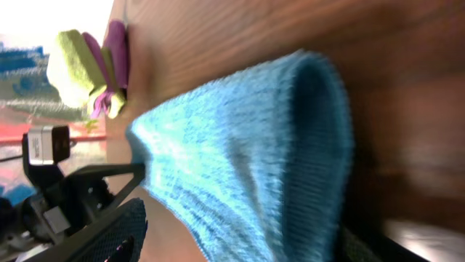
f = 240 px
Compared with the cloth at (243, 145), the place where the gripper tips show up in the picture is lower.
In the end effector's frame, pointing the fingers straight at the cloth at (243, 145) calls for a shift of 0.5cm to the right and 2.7cm up.
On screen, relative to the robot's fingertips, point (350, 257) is lower.
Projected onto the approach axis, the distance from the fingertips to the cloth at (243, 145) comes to 1.1cm.
